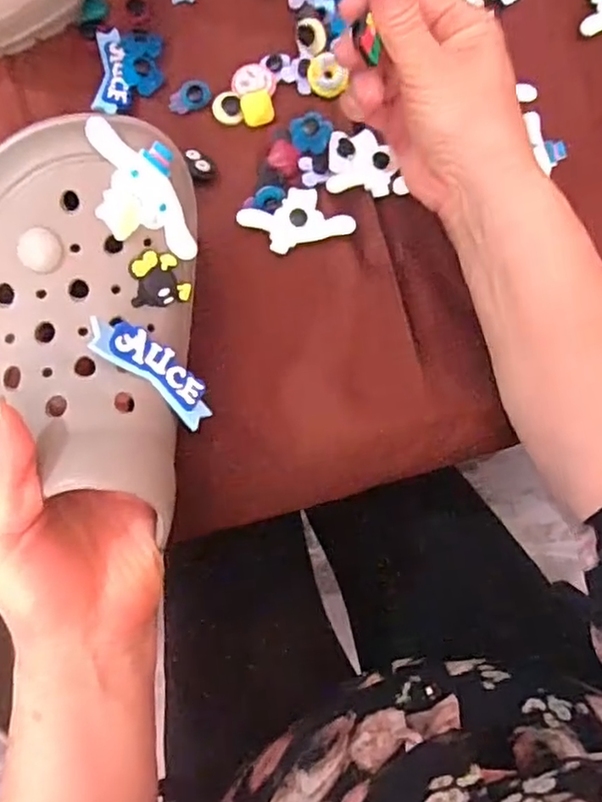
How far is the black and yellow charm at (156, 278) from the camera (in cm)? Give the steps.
Endpoints: (136, 289), (192, 289)
Actual span ≈ 2.5 cm
Apparent span = 192 − 136 = 56 px
Focal length ≈ 640 px
Depth = focal length × actual span ÷ apparent span = 640 × 2.5 ÷ 56 = 28.6 cm
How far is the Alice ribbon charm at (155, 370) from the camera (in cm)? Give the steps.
Endpoints: (91, 318), (212, 415)
Actual span ≈ 6.5 cm
Apparent span = √((212 − 91)² + (415 − 318)²) = 155 px
Depth = focal length × actual span ÷ apparent span = 640 × 6.5 ÷ 155 = 26.8 cm
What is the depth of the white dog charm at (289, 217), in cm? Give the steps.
Endpoints: (236, 216), (356, 228)
Actual span ≈ 6.9 cm
Apparent span = √((356 − 236)² + (228 − 216)²) = 121 px
Depth = focal length × actual span ÷ apparent span = 640 × 6.9 ÷ 121 = 36.5 cm
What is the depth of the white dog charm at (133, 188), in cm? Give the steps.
Endpoints: (90, 116), (193, 259)
Actual span ≈ 7.4 cm
Apparent span = √((193 − 90)² + (259 − 116)²) = 176 px
Depth = focal length × actual span ÷ apparent span = 640 × 7.4 ÷ 176 = 26.9 cm
